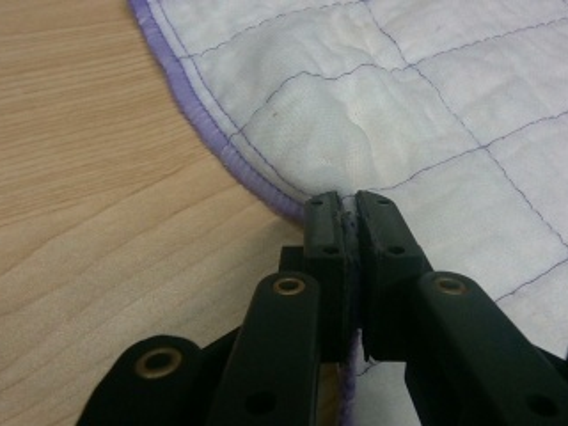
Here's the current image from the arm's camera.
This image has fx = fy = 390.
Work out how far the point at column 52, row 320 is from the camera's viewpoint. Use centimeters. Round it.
Its depth is about 10 centimeters.
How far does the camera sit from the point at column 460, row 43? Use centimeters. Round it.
Somewhere near 16 centimeters.
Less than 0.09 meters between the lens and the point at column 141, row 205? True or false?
False
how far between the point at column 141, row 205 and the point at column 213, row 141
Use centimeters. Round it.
3 centimeters or so.
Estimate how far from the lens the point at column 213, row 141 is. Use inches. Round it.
Estimated at 5 inches.
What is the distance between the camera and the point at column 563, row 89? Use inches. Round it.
About 6 inches from the camera.
